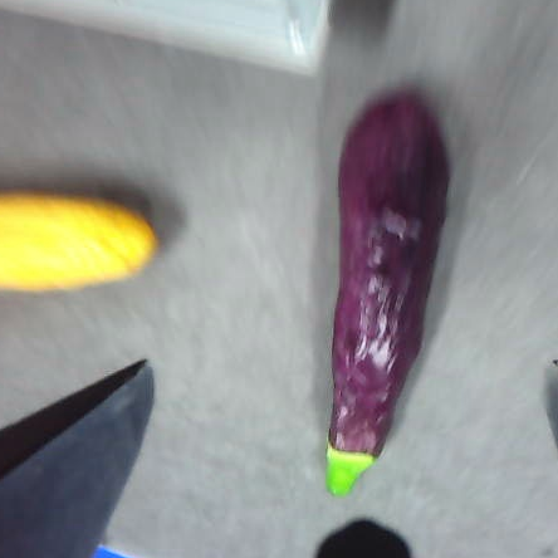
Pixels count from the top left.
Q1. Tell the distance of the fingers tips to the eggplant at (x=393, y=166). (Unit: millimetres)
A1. The fingertips are 105 mm from the eggplant at (x=393, y=166).

